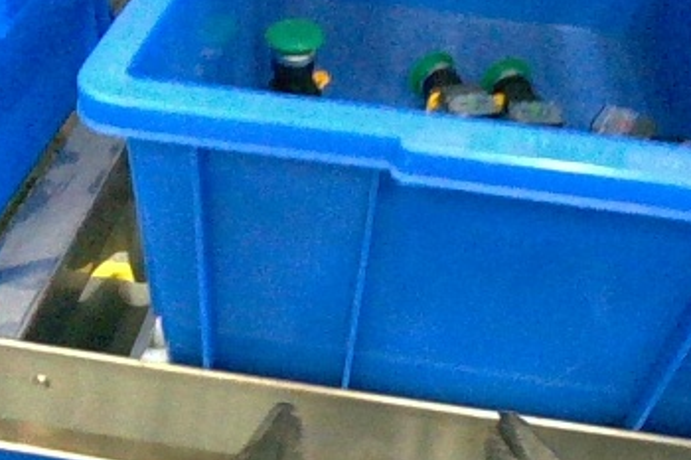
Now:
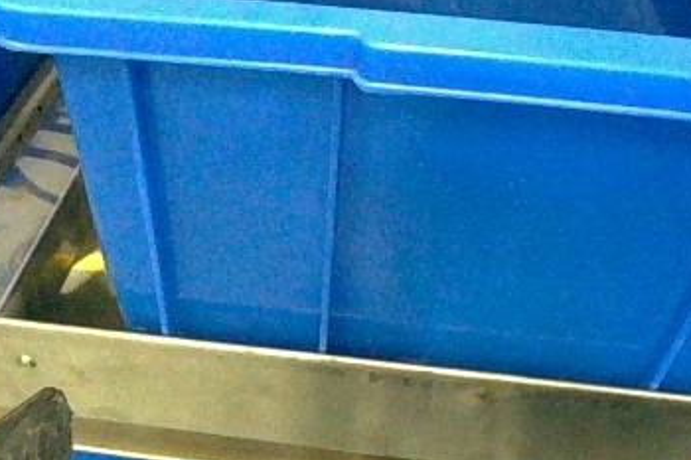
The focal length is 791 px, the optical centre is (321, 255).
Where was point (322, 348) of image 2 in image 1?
[346, 382]
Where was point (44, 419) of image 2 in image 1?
on the gripper
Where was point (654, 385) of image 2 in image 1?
[638, 426]
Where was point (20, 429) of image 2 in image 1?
on the gripper
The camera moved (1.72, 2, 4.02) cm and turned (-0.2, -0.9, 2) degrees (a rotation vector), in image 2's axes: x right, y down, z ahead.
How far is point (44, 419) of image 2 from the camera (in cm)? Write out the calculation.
Same point in image 1: it moves with the camera, so can't triangulate
Depth by eye ~ 9.7 cm
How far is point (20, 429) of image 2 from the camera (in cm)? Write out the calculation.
Same point in image 1: it moves with the camera, so can't triangulate
Depth by eye ~ 9.2 cm
